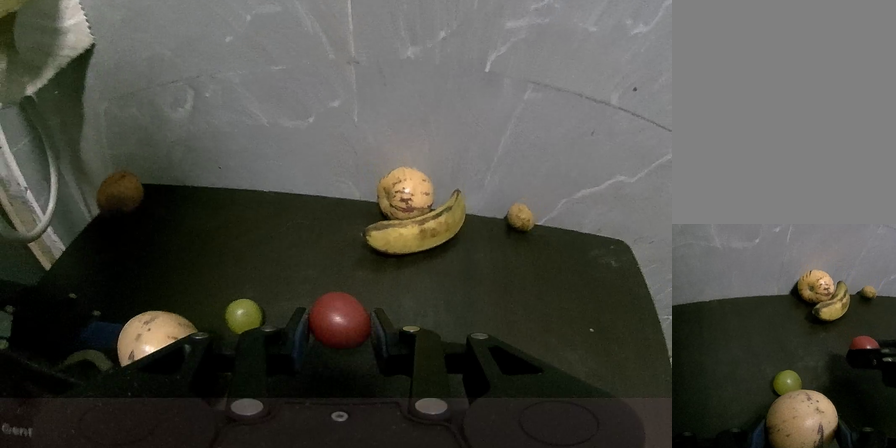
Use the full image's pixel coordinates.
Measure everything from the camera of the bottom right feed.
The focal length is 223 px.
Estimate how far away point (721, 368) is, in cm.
24.2
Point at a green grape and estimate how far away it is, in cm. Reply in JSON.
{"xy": [787, 382], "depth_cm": 21.9}
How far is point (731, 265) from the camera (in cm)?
29.8
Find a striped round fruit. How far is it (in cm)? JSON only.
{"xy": [816, 284], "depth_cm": 33.2}
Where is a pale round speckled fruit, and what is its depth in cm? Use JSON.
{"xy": [801, 423], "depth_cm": 12.9}
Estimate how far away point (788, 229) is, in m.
0.284
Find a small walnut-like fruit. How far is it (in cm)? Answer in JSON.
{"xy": [868, 292], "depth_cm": 41.3}
